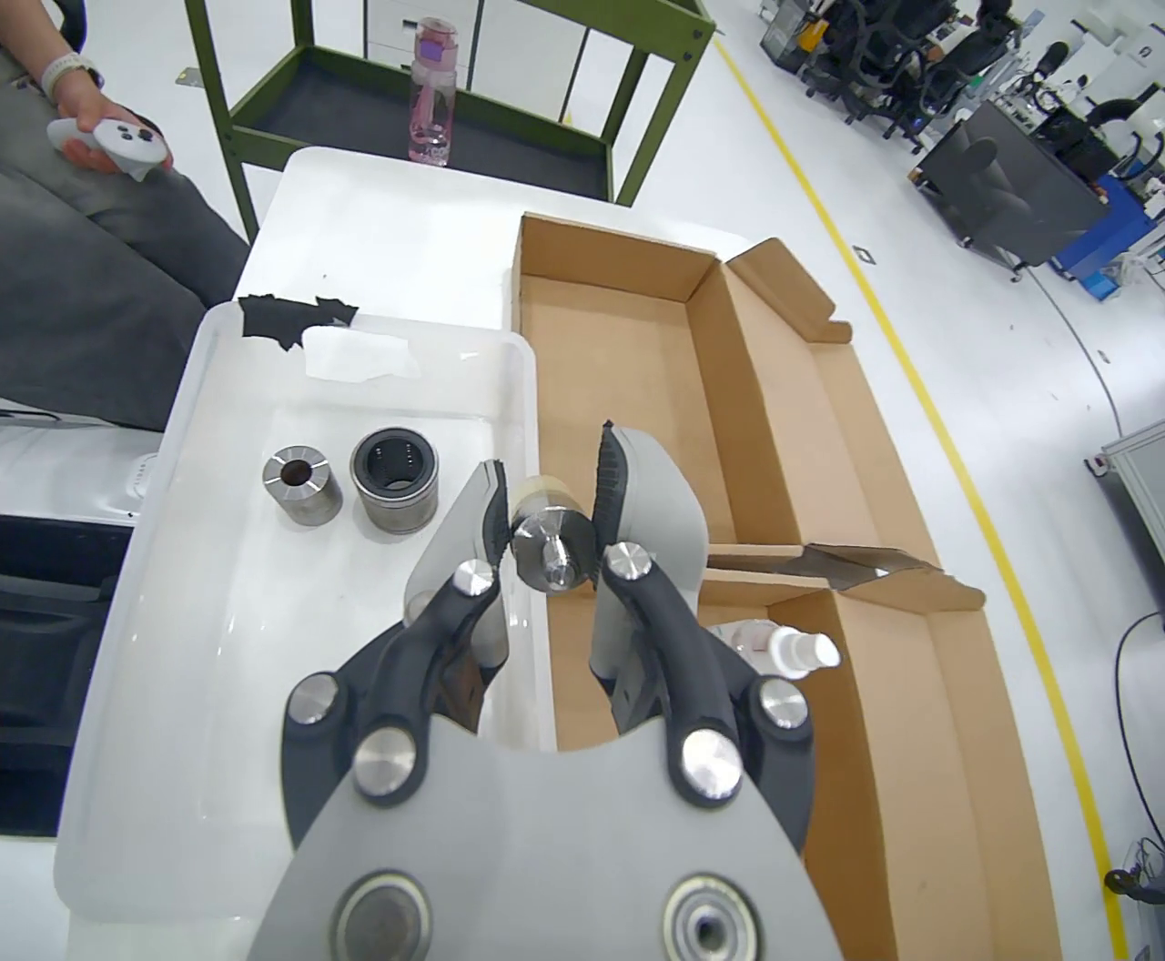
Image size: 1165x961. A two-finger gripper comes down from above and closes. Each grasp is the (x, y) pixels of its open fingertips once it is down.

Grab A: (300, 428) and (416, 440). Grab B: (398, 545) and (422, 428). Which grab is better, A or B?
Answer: B

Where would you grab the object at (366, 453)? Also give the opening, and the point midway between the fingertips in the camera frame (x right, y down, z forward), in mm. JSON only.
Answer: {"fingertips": [[339, 490], [451, 472]], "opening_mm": 73, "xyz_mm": [-116, 12, 294]}

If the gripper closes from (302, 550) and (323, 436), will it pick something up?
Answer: Yes

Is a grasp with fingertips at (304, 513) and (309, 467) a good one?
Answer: No

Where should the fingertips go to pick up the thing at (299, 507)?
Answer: [[300, 545], [313, 439]]

